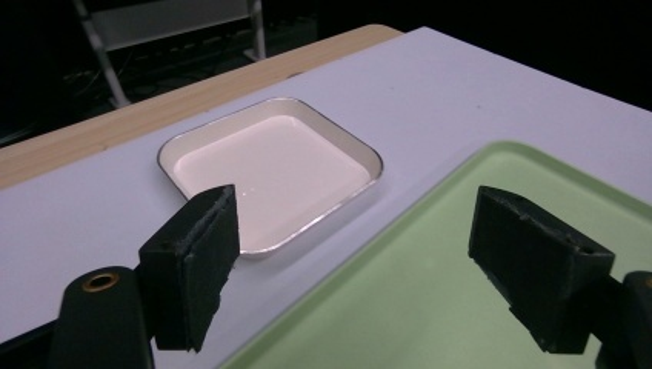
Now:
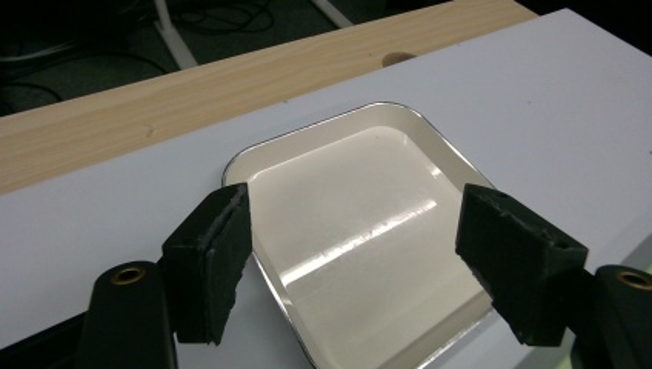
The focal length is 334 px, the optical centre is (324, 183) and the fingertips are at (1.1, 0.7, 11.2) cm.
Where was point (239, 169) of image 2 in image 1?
[169, 153]
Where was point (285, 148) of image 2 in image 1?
[204, 135]
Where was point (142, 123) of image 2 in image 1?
[97, 144]
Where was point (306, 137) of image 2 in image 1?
[220, 126]
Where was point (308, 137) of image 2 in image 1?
[222, 126]
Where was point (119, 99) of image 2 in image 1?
[78, 130]
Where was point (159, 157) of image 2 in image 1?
[110, 157]
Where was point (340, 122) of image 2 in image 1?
[246, 114]
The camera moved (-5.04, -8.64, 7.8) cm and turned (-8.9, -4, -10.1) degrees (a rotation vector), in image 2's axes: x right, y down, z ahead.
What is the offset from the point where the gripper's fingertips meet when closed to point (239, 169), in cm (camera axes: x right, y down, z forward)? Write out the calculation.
Match in image 1: (169, 153)
Lens distortion: small
Corrected for the turn = (169, 153) rotated by (8.9, 4, 10.1) degrees = (204, 76)
Shift in y = 76 - 169 = -93 px
Pixels from centre = 76 - 183 = -107 px
Depth = (focal length · move down - pixels from centre · move ahead) / shift = (334 · (-8.64) - (-107) · 7.8) / (-93) = (-2885.76 - (-834.6)) / (-93) = -2051.16 / (-93) = 22.1 cm
Right of the camera = (x - centre x) · depth / focal length = (239 - 324) · 22.1 / 334 = -5.6 cm
Down from the camera = (y - centre y) · depth / focal length = (169 - 183) · 22.1 / 334 = -0.9 cm
From the fingertips = (right, down, depth) - fingertips = (-5.6, -0.9, 22.1) - (1.1, 0.7, 11.2) = (-6.7, -1.6, 10.9) cm
Is that point where the fingertips would close? no
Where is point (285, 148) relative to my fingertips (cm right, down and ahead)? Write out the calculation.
Match in image 1: (204, 135)
Lens distortion: small
Corrected for the turn = (204, 135) rotated by (8.9, 4, 10.1) degrees = (240, 63)
Shift in y = 63 - 148 = -85 px
Pixels from centre = 63 - 183 = -120 px
Depth = (focal length · move down - pixels from centre · move ahead) / shift = (334 · (-8.64) - (-120) · 7.8) / (-85) = (-2885.76 - (-936)) / (-85) = -1949.76 / (-85) = 22.9 cm
Right of the camera = (x - centre x) · depth / focal length = (285 - 324) · 22.9 / 334 = -2.7 cm
Down from the camera = (y - centre y) · depth / focal length = (148 - 183) · 22.9 / 334 = -2.4 cm
From the fingertips = (right, down, depth) - fingertips = (-2.7, -2.4, 22.9) - (1.1, 0.7, 11.2) = (-3.8, -3.1, 11.7) cm
Is that point where the fingertips would close? no
